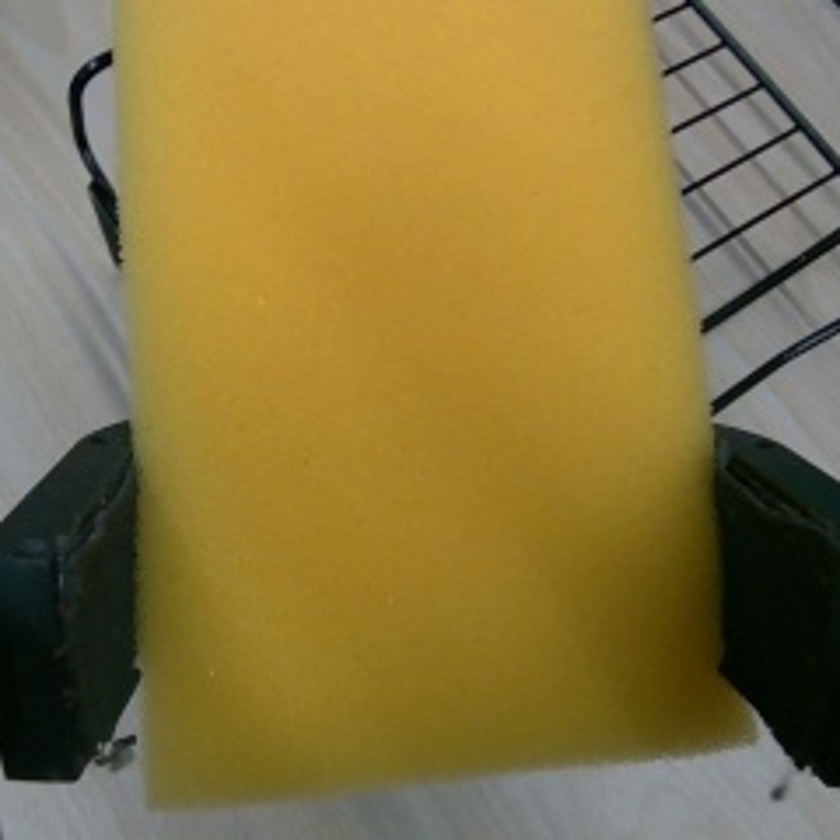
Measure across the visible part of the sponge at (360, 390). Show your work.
True size ≈ 6.5 cm
Endpoints: (133, 406), (698, 368)
Size in the image = √((698 − 133)² + (406 − 368)²) = 566 px
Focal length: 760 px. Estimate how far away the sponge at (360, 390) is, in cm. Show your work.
Depth = focal length × true size / size in the image = 760 × 6.5 / 566 = 8.7 cm
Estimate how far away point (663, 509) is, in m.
0.09
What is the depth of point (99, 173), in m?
0.19
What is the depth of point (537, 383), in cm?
8.6
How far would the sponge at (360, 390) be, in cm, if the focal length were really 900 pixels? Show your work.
Depth = focal length × true size / size in the image = 900 × 6.5 / 566 = 10.3 cm
